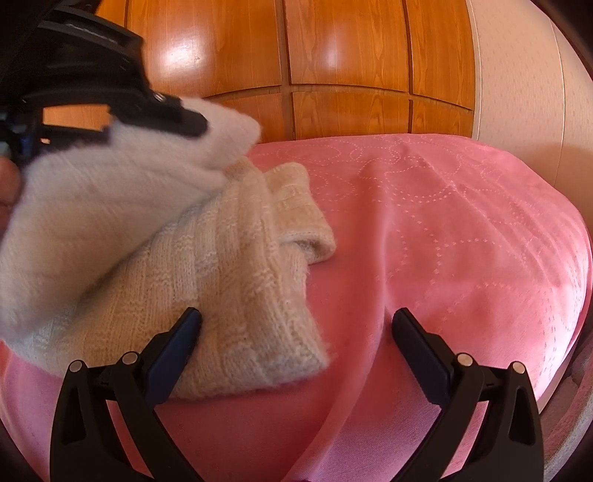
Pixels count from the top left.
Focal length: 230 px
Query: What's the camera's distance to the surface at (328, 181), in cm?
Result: Roughly 25.9 cm
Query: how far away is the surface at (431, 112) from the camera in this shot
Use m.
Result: Roughly 0.578 m
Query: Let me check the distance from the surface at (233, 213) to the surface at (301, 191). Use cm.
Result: Roughly 6.5 cm
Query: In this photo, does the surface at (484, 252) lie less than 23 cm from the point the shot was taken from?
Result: Yes
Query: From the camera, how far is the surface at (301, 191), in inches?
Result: Roughly 7.3 in
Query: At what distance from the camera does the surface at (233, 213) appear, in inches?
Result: Roughly 5.7 in
